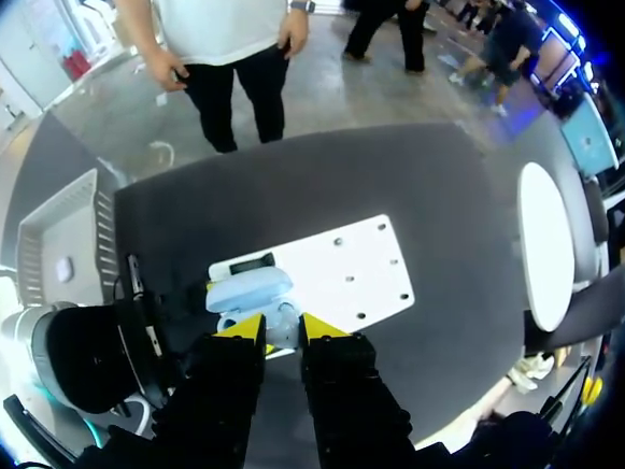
**The surface at 161,297 vs the surface at 476,268: is the first one farther from the camera? Reply YES or NO.**
NO.

**Distance between the surface at 420,313 and the surface at 476,268 please
I need it in mm. Just the number.**
170

**Estimate how far from the lens the surface at 420,313 is. I need it in mm. Just the number.**
346

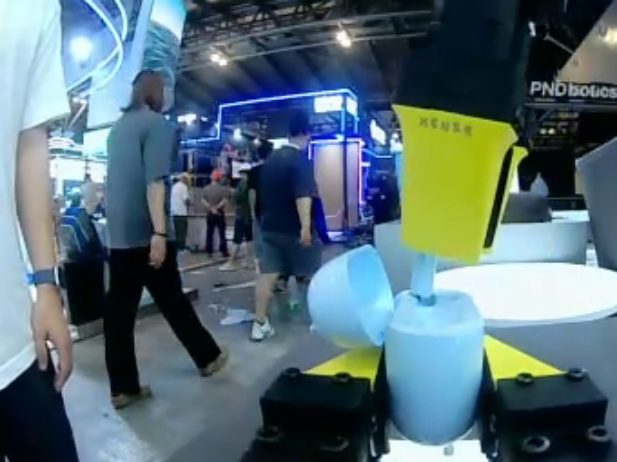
**The surface at 253,413 vs the surface at 565,142: is the first one farther from the camera? Reply YES or NO.**
NO.

**Distance between the surface at 356,185 and the surface at 253,413 please
I need it in mm. Just the number.**
5125

**Estimate how far from the lens the surface at 360,69 is. I need it in mm. Just the number.**
5899

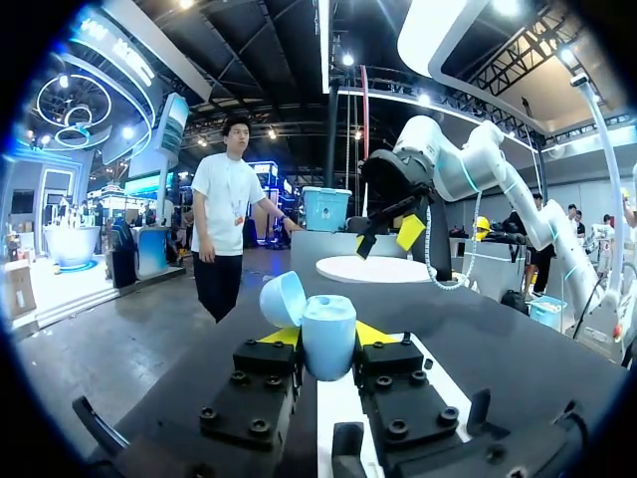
**The surface at 210,204 vs the surface at 383,131: is the first one farther from the camera? Reply YES or NO.**
NO.

**Distance between the surface at 383,131 and the surface at 210,204 please
I need it in mm. Just the number.**
5425

**Estimate how far from the lens the surface at 357,259 is. I need it in mm. Just the number.**
1296

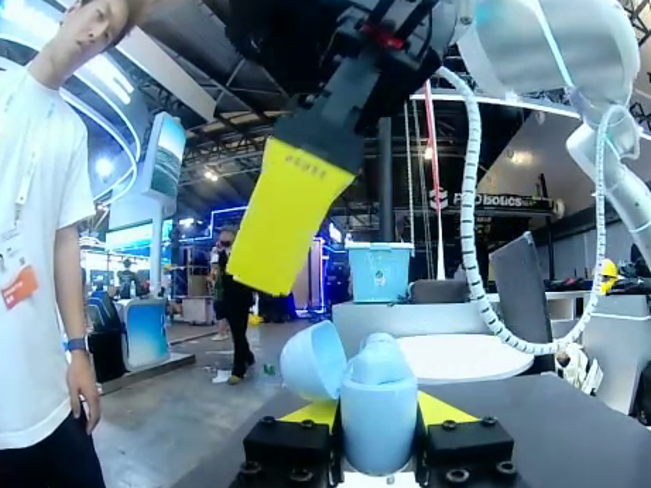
**The surface at 141,430 vs the surface at 588,399: is the first one farther from the camera? Reply YES or NO.**
YES.

**Distance between the surface at 158,336 and the surface at 369,198 please
I need it in mm. Just the number.**
4533

**Estimate how far from the lens the surface at 158,336 is. I need it in mm. Just the number.**
2727

